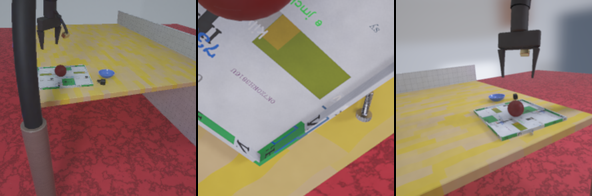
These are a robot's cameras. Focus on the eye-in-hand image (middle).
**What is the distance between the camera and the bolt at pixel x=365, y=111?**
0.296 m.

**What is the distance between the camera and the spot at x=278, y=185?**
0.363 m.

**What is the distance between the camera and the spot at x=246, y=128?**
0.316 m.

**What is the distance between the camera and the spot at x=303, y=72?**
0.282 m.

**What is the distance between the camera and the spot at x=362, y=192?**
1.318 m.

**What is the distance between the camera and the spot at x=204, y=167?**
0.350 m.

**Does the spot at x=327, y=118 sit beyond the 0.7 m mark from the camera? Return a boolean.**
False

